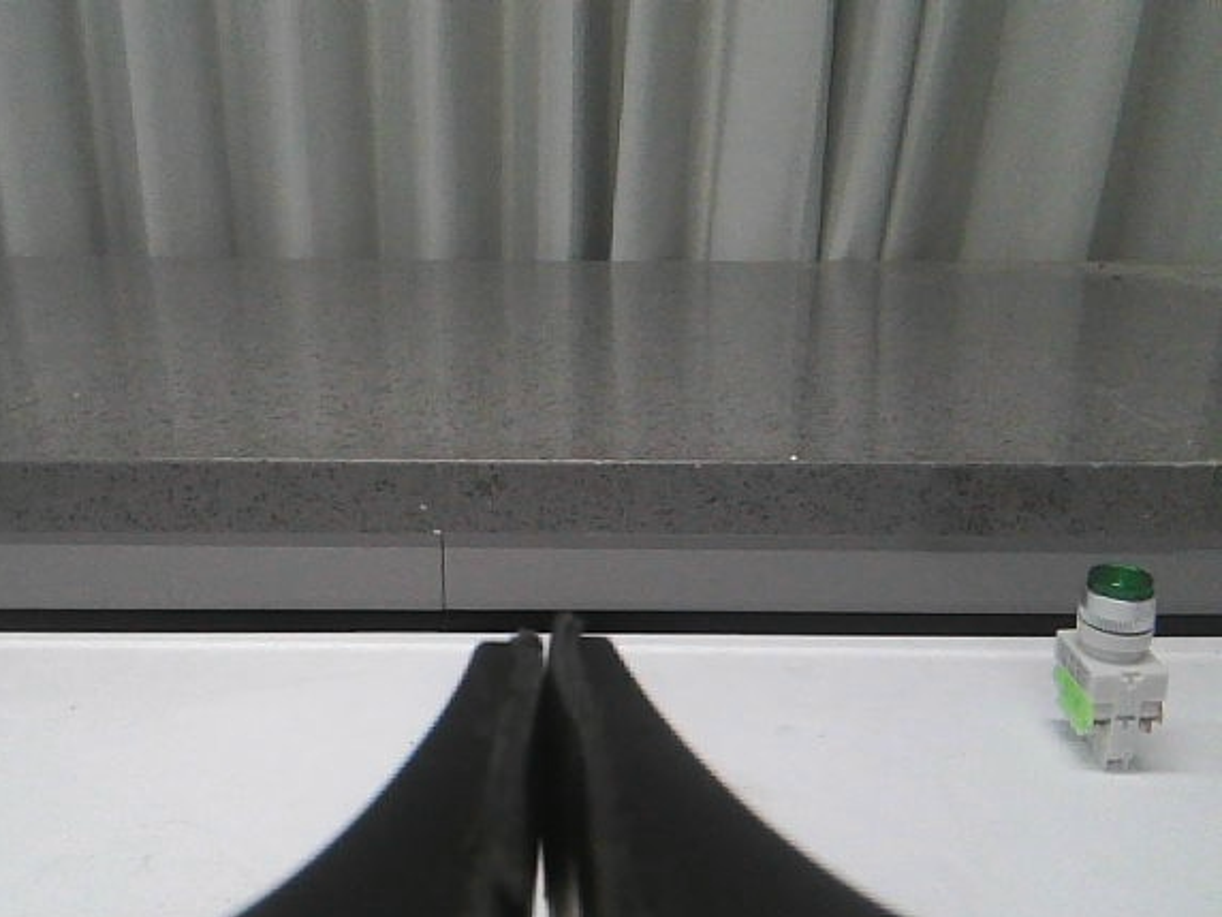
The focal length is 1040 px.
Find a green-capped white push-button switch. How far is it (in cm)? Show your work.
Location: (1116, 691)
Edge pixels: (1110, 565), (1110, 768)
Size in pixels = 768 − 565 = 203 px
Actual size ≈ 8.5 cm
Distance from the camera = focal length × actual size / size in pixels = 1040 × 8.5 / 203 = 43.5 cm
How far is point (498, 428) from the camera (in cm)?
56.4
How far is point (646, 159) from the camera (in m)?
1.075
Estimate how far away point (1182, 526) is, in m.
0.516
